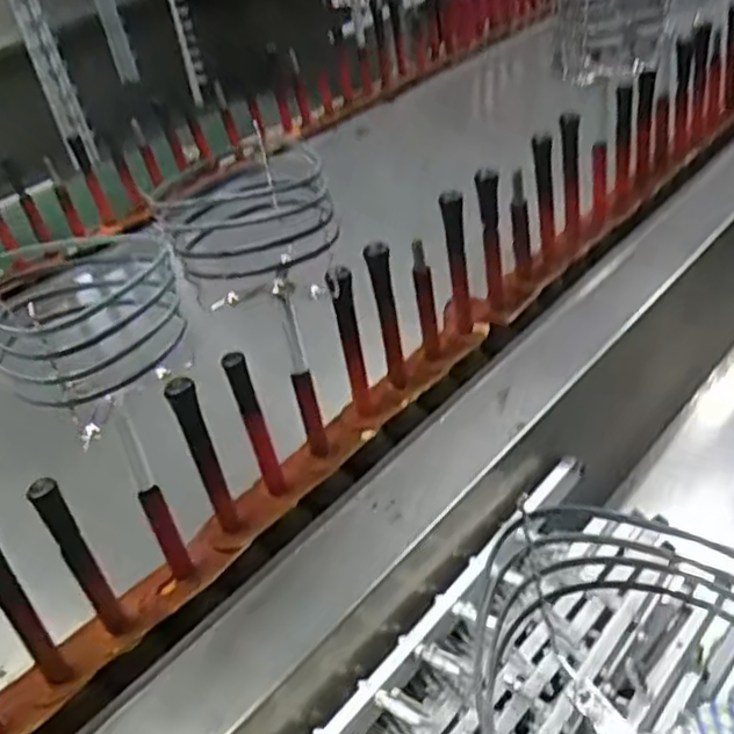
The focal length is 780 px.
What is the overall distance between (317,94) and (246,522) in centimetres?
102.5

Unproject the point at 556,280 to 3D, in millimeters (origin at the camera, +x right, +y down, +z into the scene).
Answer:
(210, -96, 863)

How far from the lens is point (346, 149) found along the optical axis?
147.4 centimetres

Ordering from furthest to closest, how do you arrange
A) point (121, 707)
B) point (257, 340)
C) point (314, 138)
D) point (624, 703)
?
1. point (314, 138)
2. point (257, 340)
3. point (624, 703)
4. point (121, 707)

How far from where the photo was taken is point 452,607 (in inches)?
24.25

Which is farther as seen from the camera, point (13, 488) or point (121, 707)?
point (13, 488)

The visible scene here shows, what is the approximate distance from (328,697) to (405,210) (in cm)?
113.0

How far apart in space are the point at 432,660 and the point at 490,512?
0.492 feet

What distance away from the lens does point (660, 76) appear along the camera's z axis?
92.8 centimetres

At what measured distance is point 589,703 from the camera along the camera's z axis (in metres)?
0.331

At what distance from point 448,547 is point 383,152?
1.010m

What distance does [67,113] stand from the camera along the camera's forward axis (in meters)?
2.421

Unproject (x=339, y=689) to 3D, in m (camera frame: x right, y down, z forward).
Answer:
(-0.021, 0.244, 0.590)

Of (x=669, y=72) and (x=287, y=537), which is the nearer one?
(x=287, y=537)

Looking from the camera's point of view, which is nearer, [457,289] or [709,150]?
[457,289]

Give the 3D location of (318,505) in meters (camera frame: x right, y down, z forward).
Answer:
(-0.042, 0.121, 0.681)

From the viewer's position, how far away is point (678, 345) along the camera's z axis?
101.8 cm

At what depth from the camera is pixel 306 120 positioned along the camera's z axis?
4.756ft

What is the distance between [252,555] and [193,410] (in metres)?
0.168

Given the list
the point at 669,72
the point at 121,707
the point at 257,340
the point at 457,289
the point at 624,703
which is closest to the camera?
the point at 121,707

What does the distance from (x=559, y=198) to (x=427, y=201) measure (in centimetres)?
74.3

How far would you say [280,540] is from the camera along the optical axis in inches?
26.05

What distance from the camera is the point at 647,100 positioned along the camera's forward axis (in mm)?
928
